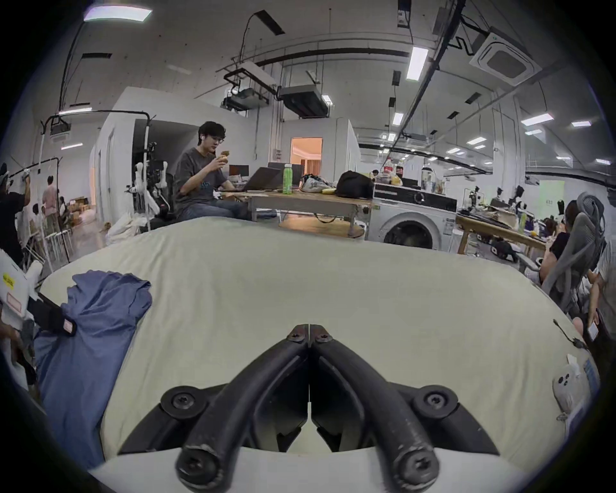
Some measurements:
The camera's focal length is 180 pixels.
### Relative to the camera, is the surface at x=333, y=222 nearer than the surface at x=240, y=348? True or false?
false

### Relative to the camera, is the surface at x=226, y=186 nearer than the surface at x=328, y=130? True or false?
true

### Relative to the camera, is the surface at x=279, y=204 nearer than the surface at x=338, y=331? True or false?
false

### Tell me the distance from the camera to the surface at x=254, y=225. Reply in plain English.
That's 96.2 cm.

